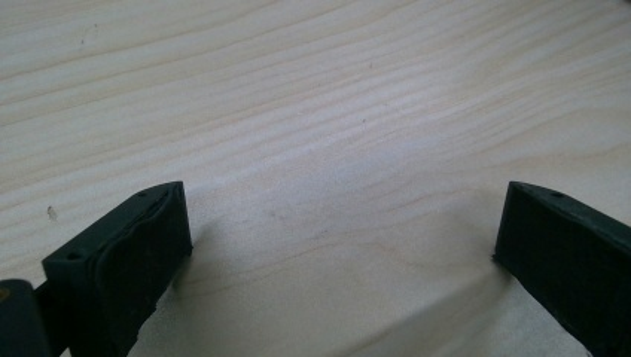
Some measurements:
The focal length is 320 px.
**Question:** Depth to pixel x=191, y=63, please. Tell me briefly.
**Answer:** Somewhere near 13.1 centimetres.

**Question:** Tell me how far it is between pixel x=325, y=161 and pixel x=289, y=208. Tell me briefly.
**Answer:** They're about 2.1 centimetres apart.

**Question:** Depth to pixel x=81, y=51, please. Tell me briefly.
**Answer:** Estimated at 13.5 centimetres.

